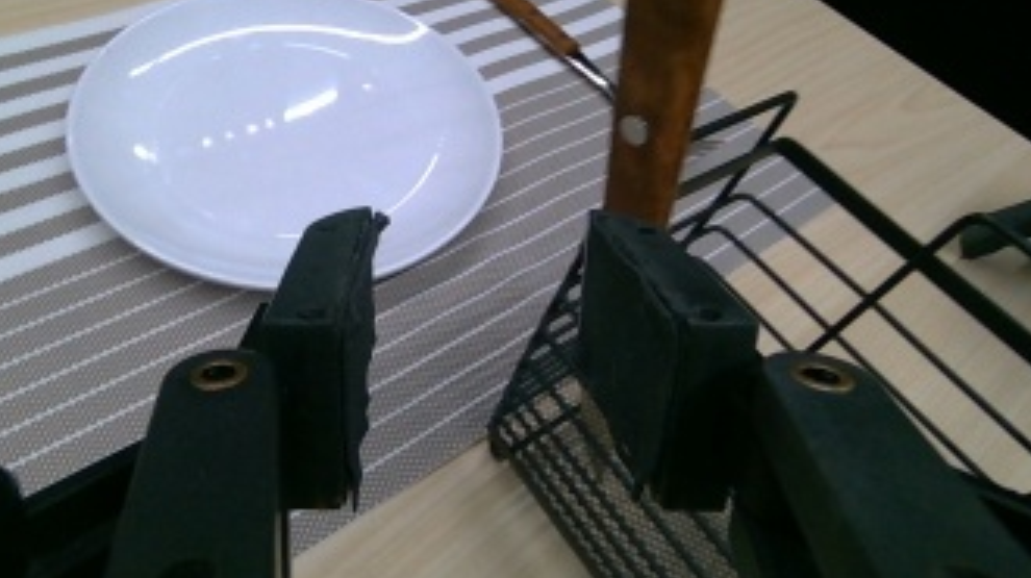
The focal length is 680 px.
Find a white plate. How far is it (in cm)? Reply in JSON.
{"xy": [279, 104], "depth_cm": 34.1}
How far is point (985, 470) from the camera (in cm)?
28.2
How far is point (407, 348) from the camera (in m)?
0.275
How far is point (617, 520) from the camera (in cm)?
23.5
